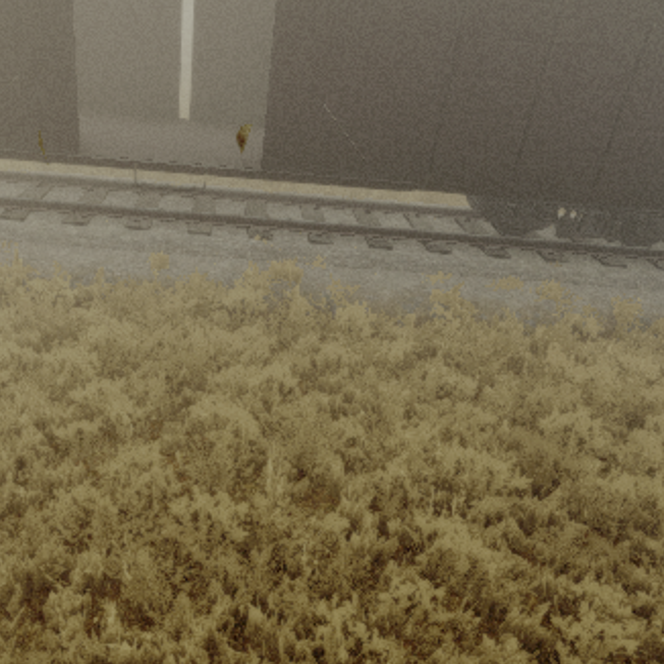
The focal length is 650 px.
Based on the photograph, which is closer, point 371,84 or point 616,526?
point 616,526

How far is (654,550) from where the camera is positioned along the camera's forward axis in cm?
667

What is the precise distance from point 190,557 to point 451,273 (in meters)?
7.12

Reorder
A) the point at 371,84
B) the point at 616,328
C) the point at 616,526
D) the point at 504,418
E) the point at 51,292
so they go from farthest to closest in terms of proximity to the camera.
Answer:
the point at 616,328
the point at 371,84
the point at 51,292
the point at 504,418
the point at 616,526

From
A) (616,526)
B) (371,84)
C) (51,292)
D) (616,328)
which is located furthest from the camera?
(616,328)

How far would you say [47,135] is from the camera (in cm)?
942

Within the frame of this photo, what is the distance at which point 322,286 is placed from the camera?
33.2 feet

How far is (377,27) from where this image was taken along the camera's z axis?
9459mm

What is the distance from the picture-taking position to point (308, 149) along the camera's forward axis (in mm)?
10093

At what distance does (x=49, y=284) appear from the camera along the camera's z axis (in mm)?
8964

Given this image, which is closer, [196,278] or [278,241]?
[196,278]

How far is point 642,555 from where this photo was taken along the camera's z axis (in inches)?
241

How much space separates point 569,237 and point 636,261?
1312 millimetres

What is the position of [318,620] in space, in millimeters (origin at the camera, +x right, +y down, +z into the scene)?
(-118, 2183, 4832)

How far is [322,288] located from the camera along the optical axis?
10.1 m

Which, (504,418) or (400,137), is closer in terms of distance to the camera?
(504,418)

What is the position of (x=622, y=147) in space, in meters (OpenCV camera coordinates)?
(4.35, -2.79, 10.81)

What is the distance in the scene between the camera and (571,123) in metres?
10.5

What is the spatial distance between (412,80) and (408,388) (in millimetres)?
4630

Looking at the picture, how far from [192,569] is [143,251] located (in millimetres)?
6375

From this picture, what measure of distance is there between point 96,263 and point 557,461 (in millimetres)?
6907

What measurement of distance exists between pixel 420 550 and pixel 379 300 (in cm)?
474

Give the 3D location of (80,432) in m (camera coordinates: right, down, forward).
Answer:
(-2.78, 1.11, 6.83)
